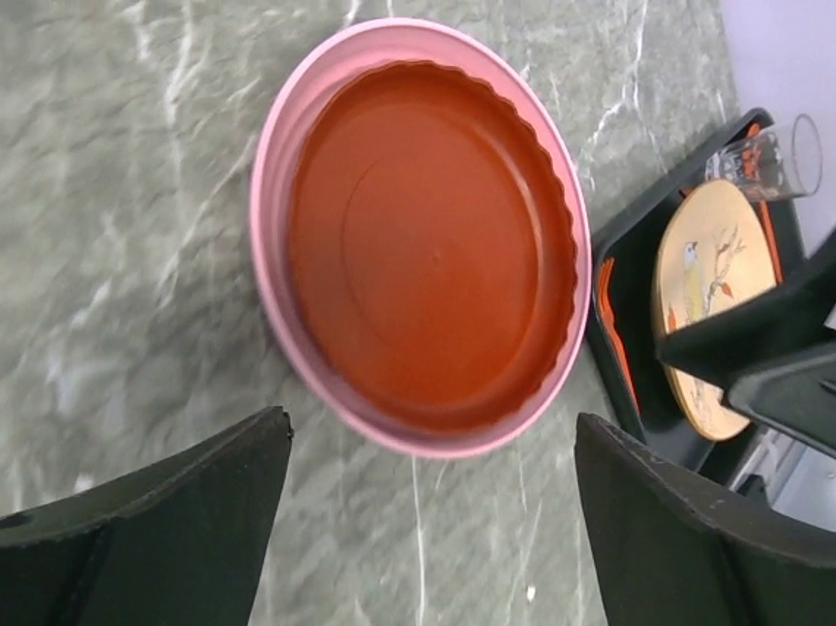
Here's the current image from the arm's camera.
Q: Lateral shift needed to align the end effector with the pink plate seen at (379, 43)?
A. left: 29 mm
B. right: 29 mm
A: A. left: 29 mm
Q: Give the distance from the end effector fingertips to the red plate seen at (431, 241).
A. 110 mm
B. 156 mm
A: B. 156 mm
Q: Distance the end effector must still advance to draw level with the pink plate seen at (379, 43)?
A. 177 mm
B. 311 mm
A: A. 177 mm
